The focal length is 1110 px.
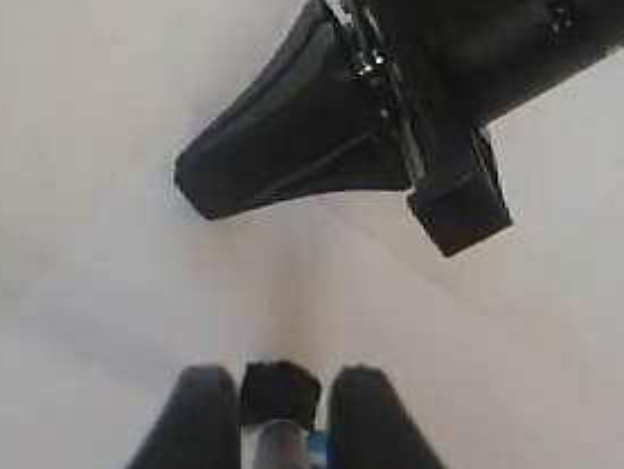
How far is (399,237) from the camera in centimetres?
39.4

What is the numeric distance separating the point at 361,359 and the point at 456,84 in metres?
0.105

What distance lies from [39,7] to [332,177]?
0.439 feet

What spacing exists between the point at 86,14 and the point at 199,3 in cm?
4.5

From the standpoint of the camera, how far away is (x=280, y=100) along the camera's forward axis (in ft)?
1.034

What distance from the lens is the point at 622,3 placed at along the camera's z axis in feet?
0.959

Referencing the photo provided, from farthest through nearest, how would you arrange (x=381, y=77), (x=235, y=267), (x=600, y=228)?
(x=600, y=228)
(x=235, y=267)
(x=381, y=77)

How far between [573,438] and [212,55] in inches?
7.20

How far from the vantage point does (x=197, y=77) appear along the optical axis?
39.5 centimetres

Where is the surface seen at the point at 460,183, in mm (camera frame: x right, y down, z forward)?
(35, -12, 261)

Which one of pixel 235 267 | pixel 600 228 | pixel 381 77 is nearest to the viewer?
pixel 381 77

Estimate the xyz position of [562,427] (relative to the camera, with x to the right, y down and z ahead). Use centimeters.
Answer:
(8.3, 6.4, 37.9)

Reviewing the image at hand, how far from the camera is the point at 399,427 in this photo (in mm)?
104

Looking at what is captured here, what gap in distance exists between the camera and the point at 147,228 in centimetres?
35.7

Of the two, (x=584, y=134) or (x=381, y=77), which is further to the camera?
(x=584, y=134)

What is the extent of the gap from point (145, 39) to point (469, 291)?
5.77 inches

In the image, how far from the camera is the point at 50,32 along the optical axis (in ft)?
1.253

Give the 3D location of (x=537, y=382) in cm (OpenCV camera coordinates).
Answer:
(7.6, 5.0, 38.4)

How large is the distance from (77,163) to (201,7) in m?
0.089

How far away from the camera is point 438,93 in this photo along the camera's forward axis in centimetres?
28.5

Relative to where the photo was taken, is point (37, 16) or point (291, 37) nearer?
point (291, 37)

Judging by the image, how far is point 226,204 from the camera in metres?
0.341

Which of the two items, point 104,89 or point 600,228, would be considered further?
point 600,228
